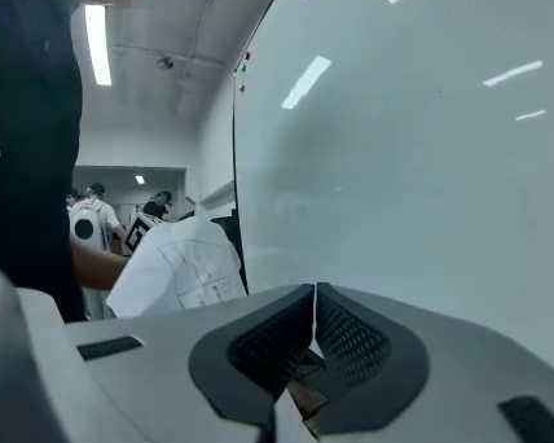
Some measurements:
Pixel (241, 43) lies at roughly 162 cm from the camera.
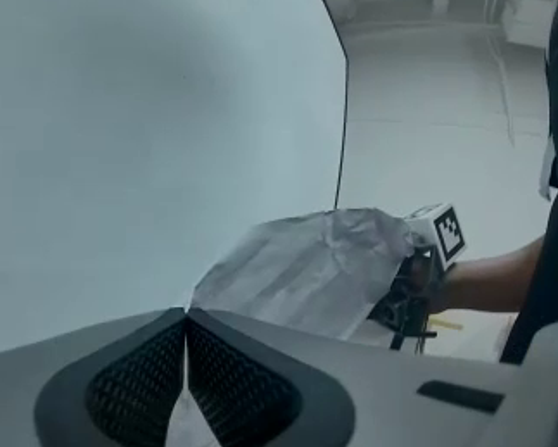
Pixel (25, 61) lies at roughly 9 cm from the camera.
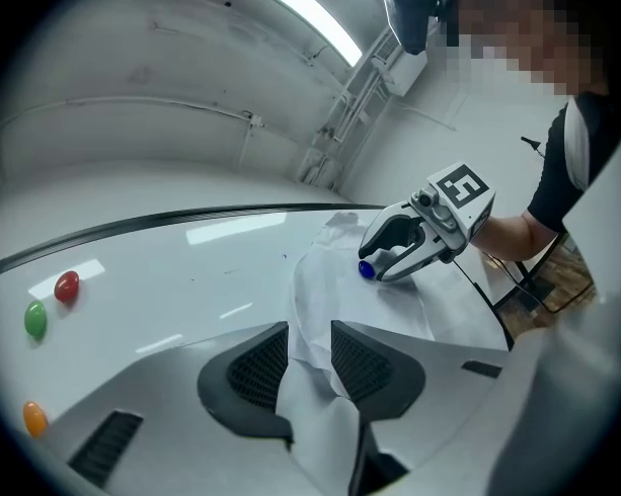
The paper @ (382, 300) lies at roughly 17 cm from the camera.
